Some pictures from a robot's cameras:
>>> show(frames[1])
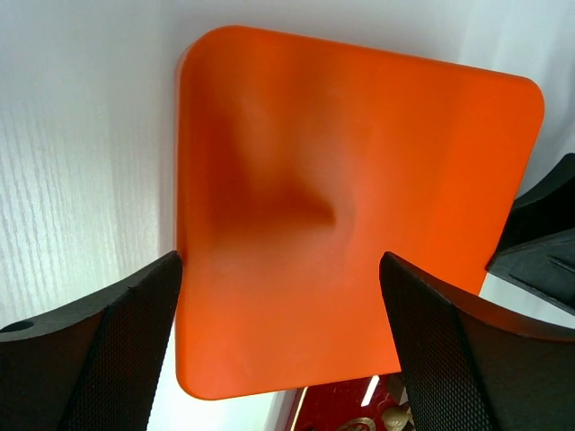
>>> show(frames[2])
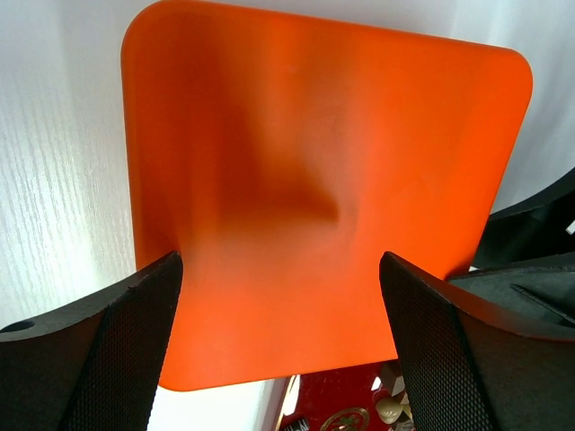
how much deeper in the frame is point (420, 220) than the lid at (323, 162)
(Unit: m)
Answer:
0.028
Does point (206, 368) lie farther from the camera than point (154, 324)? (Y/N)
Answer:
Y
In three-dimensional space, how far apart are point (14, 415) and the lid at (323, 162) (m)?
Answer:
0.126
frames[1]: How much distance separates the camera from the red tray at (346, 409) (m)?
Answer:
0.330
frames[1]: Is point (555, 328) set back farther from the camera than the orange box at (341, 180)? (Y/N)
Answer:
N
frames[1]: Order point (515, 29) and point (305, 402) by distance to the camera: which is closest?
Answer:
point (515, 29)
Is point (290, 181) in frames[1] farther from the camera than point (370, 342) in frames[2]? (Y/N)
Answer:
N
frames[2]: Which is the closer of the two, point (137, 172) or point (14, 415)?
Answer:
point (14, 415)
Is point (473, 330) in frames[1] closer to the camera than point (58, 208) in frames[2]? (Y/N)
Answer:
Y
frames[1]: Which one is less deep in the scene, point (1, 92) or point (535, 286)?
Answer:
point (1, 92)
